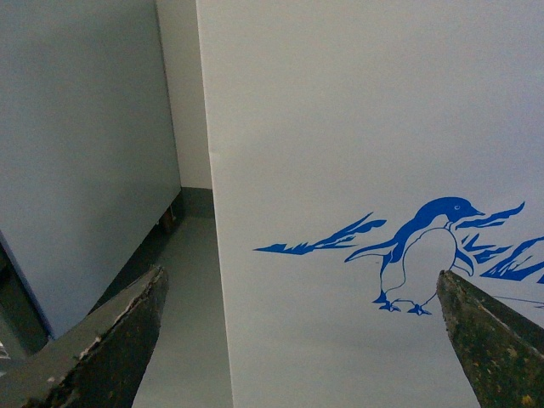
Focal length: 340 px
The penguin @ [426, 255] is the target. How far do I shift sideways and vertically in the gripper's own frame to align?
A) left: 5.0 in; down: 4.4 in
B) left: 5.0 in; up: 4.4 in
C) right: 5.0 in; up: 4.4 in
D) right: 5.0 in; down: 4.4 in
D)
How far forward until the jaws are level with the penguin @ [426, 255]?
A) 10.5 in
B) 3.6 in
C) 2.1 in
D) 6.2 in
D)
